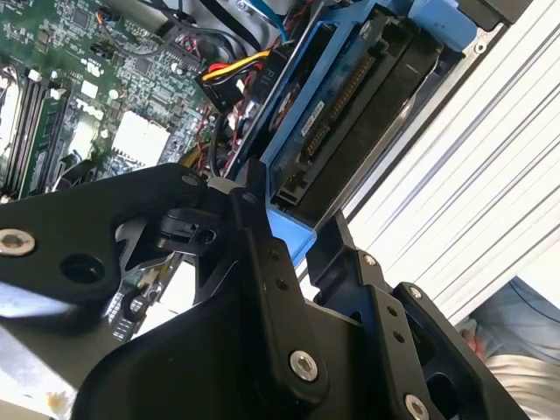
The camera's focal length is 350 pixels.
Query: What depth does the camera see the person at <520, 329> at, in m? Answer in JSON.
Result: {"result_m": 0.742}
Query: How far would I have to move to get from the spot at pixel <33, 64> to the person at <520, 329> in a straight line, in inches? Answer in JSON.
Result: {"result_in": 37.2}
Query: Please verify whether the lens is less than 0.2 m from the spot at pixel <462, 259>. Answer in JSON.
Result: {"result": false}
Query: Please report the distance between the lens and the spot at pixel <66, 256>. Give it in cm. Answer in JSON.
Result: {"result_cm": 6.4}
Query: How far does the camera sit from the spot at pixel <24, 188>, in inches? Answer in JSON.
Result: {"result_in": 13.8}
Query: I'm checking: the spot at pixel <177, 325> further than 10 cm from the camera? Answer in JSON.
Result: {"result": false}
